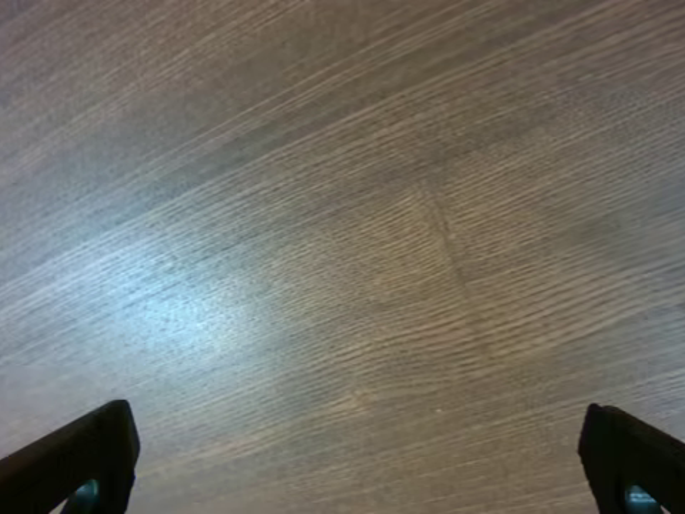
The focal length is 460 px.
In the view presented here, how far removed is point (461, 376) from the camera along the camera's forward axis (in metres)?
0.23

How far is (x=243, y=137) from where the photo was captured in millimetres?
248

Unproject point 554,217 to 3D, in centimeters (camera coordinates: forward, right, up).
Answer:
(21.5, 10.1, 1.9)

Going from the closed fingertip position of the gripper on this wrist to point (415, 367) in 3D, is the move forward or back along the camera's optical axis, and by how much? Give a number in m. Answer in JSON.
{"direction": "forward", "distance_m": 0.145}

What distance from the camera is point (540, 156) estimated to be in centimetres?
21.3

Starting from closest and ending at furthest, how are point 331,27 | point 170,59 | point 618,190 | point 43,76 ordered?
point 618,190 → point 331,27 → point 170,59 → point 43,76

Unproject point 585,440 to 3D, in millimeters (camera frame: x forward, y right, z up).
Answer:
(92, 50, -38)

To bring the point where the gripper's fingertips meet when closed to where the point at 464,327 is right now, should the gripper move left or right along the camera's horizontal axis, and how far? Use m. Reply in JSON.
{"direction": "right", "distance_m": 0.057}

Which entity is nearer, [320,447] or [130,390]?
[320,447]

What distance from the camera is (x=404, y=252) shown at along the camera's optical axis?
23.4 centimetres

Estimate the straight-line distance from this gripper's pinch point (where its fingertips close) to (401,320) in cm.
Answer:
14.6

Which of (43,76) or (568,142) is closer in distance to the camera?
(568,142)

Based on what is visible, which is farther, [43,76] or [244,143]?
[43,76]

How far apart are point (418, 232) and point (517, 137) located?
6.5 centimetres

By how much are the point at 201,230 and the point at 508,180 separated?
0.16 metres

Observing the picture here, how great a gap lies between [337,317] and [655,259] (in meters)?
0.16

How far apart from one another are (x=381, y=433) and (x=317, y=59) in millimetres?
198

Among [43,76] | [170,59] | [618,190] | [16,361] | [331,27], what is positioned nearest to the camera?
[618,190]

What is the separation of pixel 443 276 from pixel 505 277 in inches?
1.20

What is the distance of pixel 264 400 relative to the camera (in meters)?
0.26

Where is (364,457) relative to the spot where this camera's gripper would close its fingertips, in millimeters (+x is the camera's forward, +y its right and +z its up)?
(159, 7, -75)

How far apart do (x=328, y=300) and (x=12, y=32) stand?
0.24 meters

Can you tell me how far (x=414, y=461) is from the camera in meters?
0.25

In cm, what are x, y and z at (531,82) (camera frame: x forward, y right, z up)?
(21.0, 8.8, 8.2)

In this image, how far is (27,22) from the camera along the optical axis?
272mm

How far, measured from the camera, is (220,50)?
0.25 m

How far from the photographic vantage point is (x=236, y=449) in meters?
0.27
